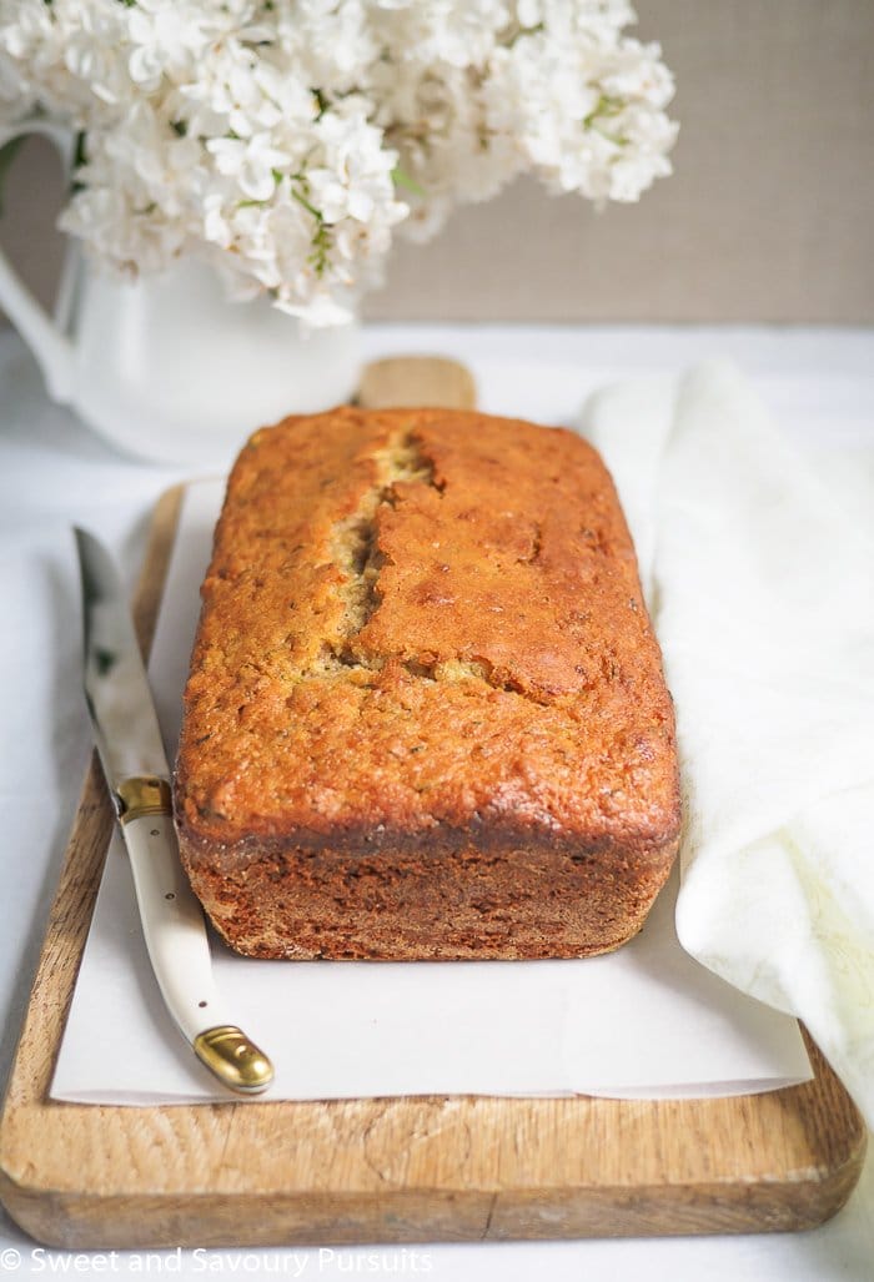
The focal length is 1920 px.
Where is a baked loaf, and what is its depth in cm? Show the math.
Position in the image: (425, 697)
Edges: (401, 412), (447, 954)
Apparent size = √((447 - 401)² + (954 - 412)²) = 544 px
Actual size ≈ 13.3 cm
Depth = focal length × actual size / apparent size = 1920 × 13.3 / 544 = 46.9 cm
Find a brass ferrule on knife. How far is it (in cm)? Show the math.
Position in the image: (235, 1059)
Edges: (199, 1034), (269, 1085)
Apparent size = √((269 - 199)² + (1085 - 1034)²) = 87 px
Actual size ≈ 1.9 cm
Depth = focal length × actual size / apparent size = 1920 × 1.9 / 87 = 41.9 cm
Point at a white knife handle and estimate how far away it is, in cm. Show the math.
Position in the image: (186, 950)
Edges: (122, 787), (237, 1089)
Apparent size = √((237 - 122)² + (1089 - 787)²) = 323 px
Actual size ≈ 7.7 cm
Depth = focal length × actual size / apparent size = 1920 × 7.7 / 323 = 45.8 cm
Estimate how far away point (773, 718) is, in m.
0.504
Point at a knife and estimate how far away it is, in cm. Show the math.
Position in the image: (155, 828)
Edges: (75, 528), (229, 1086)
Apparent size = √((229 - 75)² + (1086 - 528)²) = 579 px
Actual size ≈ 14.8 cm
Depth = focal length × actual size / apparent size = 1920 × 14.8 / 579 = 49.1 cm
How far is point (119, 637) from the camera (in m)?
0.563
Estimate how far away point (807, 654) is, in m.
0.534
